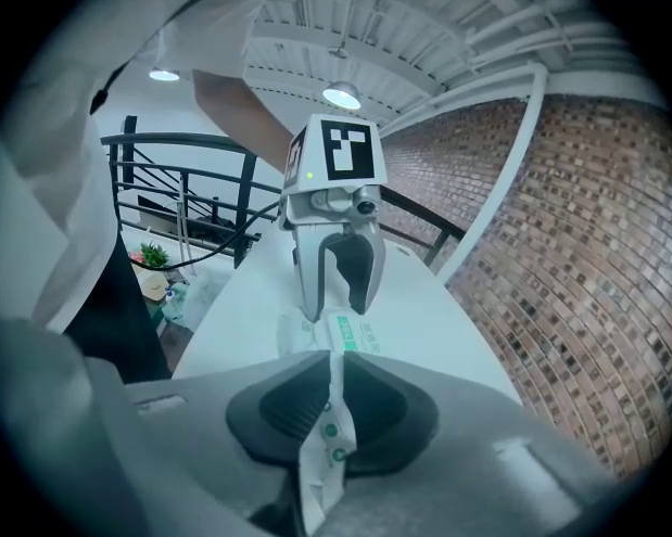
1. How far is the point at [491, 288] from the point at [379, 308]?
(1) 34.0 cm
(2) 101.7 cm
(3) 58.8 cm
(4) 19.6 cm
(2) 101.7 cm
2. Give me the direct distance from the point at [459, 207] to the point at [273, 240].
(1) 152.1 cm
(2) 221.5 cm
(1) 152.1 cm
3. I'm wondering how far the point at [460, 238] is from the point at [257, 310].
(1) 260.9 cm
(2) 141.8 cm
(2) 141.8 cm
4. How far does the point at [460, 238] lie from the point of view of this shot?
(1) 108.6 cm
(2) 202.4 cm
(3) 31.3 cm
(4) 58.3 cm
(1) 108.6 cm
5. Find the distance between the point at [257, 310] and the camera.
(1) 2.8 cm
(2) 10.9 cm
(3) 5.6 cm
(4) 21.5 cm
(4) 21.5 cm
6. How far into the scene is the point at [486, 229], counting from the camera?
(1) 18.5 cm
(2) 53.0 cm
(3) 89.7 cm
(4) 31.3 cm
(3) 89.7 cm
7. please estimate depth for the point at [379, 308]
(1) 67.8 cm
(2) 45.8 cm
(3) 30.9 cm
(3) 30.9 cm
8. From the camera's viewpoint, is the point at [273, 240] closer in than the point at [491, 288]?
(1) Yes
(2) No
(1) Yes
